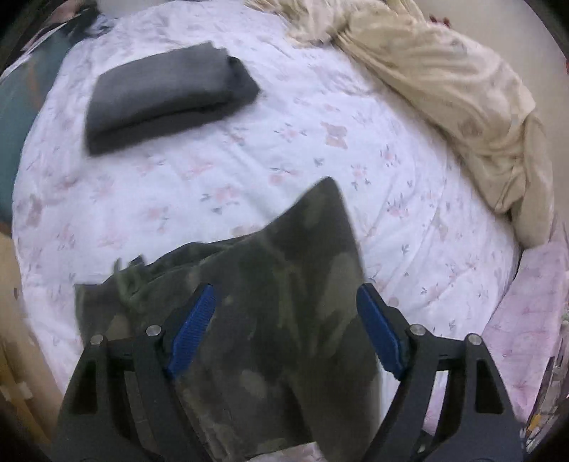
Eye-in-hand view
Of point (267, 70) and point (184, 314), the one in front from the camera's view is point (184, 314).
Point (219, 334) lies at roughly 21.0 centimetres from the camera.
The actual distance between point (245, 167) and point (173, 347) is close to 29.1 centimetres.
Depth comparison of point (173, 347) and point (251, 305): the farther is point (251, 305).
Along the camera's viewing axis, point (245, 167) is 32.0 centimetres out.
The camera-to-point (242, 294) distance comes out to 22.9 centimetres.
